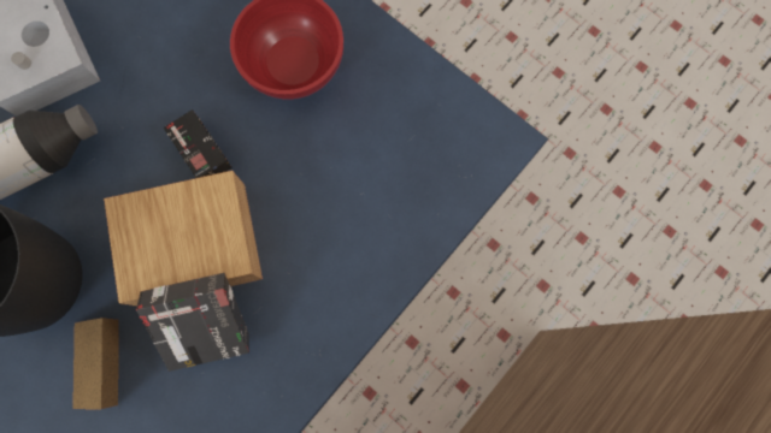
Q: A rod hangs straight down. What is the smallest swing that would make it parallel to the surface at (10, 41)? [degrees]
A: 90 deg
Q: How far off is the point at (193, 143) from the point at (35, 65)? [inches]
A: 6.4 inches
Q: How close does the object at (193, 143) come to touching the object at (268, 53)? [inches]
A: 2.2 inches
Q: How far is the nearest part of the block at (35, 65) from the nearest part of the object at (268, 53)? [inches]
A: 5.5 inches
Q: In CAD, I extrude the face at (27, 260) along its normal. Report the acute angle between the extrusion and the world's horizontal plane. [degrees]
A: 0 deg
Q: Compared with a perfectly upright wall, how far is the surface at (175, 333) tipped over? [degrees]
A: 44 deg
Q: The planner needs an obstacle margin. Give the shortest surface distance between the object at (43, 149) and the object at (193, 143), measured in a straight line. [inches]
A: 2.4 inches
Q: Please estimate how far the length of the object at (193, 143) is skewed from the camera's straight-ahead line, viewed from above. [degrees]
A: 35 deg
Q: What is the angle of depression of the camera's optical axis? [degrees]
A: 78 deg
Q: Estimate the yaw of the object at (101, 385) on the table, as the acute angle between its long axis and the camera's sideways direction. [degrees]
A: 85 deg
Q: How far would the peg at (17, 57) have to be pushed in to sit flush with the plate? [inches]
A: 0.5 inches
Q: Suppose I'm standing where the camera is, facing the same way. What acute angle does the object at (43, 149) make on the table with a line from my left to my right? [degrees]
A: 29 deg
